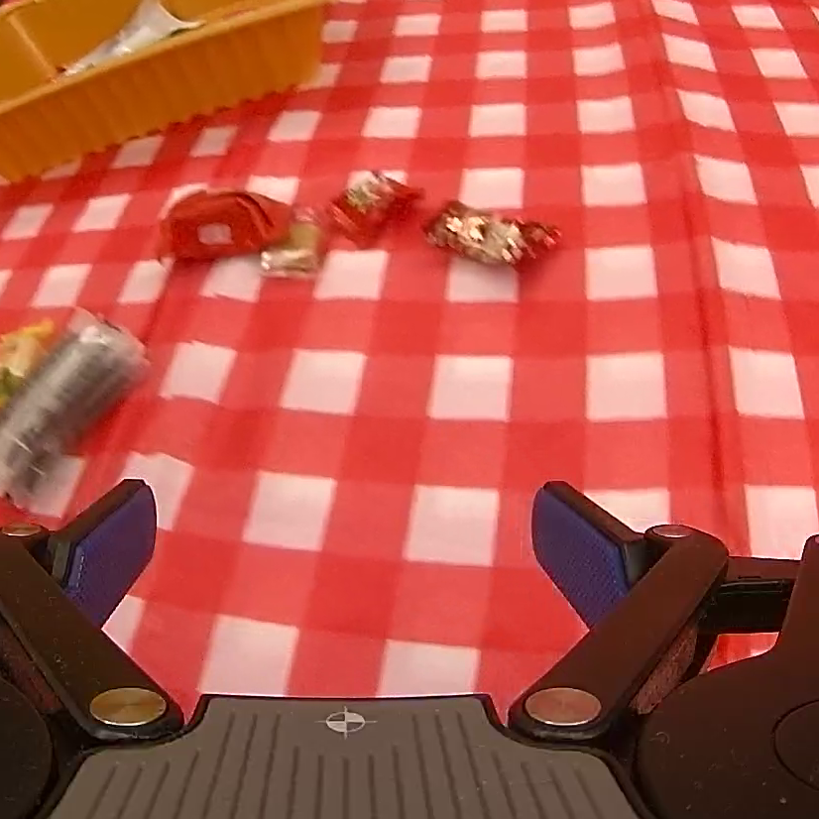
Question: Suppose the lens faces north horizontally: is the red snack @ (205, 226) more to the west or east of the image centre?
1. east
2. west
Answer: 2.

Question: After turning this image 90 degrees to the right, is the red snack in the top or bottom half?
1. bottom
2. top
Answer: 2.

